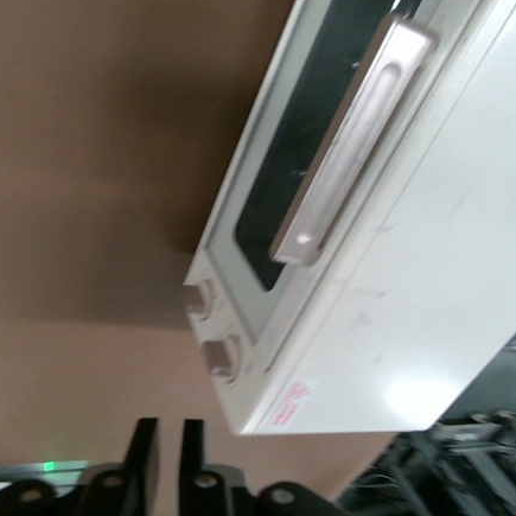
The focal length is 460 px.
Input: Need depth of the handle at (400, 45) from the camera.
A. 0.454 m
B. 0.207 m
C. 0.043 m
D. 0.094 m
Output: B
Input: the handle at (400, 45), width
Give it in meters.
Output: 0.024 m
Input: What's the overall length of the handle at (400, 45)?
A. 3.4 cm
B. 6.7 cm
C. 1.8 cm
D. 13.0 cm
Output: D
